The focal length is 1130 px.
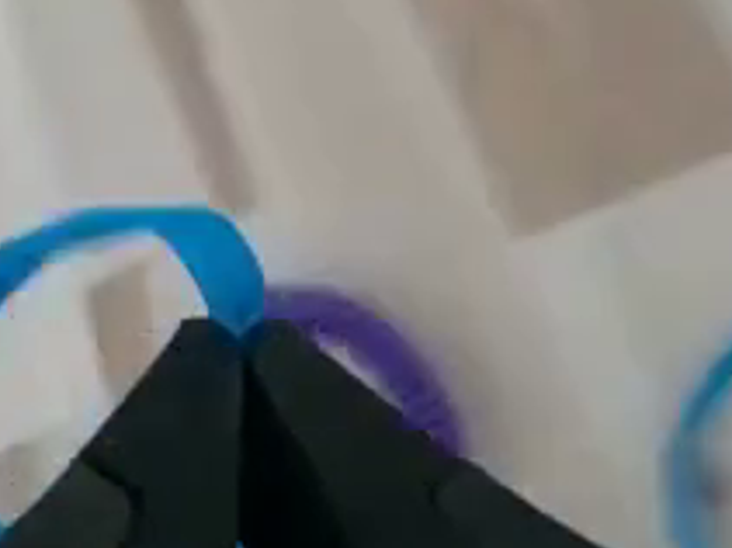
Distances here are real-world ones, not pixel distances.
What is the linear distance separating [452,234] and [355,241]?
0.02 m

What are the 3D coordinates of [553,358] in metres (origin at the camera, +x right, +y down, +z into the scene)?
(0.031, 0.014, 0.207)

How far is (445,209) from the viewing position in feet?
0.71

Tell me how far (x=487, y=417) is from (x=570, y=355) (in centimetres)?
1.8

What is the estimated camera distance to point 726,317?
0.20 metres

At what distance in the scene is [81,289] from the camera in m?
0.24

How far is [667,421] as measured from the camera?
200mm

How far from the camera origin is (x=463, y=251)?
0.21 metres

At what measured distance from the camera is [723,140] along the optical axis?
20.5 cm

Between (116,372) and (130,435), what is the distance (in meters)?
0.16

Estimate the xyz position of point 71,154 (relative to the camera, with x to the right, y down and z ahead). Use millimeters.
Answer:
(-66, -27, 246)

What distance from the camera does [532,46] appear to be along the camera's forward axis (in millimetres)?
218

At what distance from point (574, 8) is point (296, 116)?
5.6 cm

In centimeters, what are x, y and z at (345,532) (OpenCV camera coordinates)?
(-0.2, 1.5, 7.0)

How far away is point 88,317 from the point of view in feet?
0.78

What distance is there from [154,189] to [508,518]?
0.18 meters

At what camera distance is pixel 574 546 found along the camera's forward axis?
0.225ft
